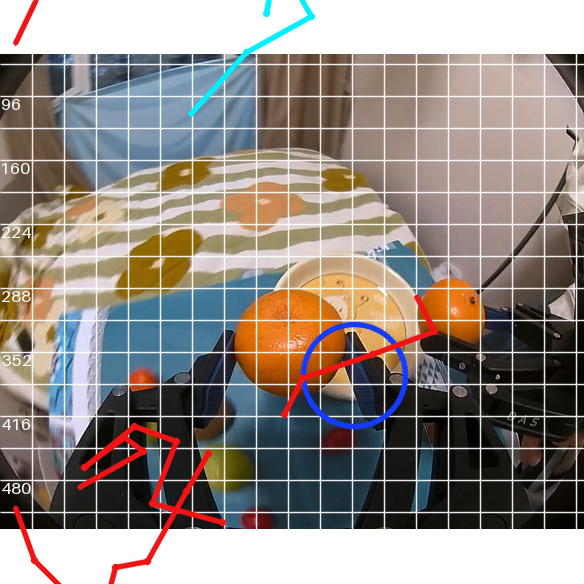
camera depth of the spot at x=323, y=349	9.7 cm
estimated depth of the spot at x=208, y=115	101.7 cm
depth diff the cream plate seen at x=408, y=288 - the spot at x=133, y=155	-70.7 cm
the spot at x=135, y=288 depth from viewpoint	50.4 cm
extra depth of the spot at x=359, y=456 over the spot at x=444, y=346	6.2 cm
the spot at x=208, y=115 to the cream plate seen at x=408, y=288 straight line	139.3 cm
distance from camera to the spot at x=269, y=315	10.5 cm
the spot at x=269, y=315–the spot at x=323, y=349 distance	2.9 cm
